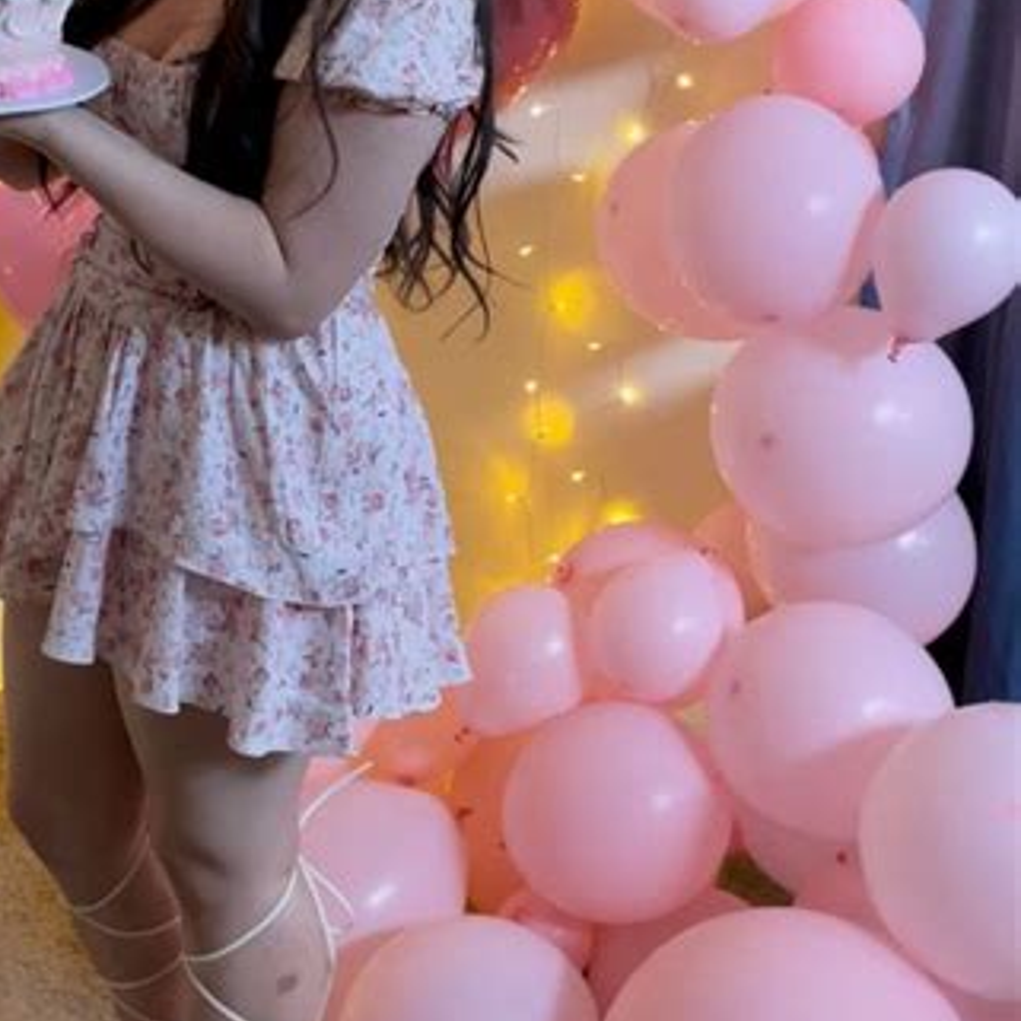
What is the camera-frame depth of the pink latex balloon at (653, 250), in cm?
218.4
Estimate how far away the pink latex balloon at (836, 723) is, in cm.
193.3
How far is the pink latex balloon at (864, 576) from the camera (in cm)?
206.2
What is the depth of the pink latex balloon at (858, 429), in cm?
195.7
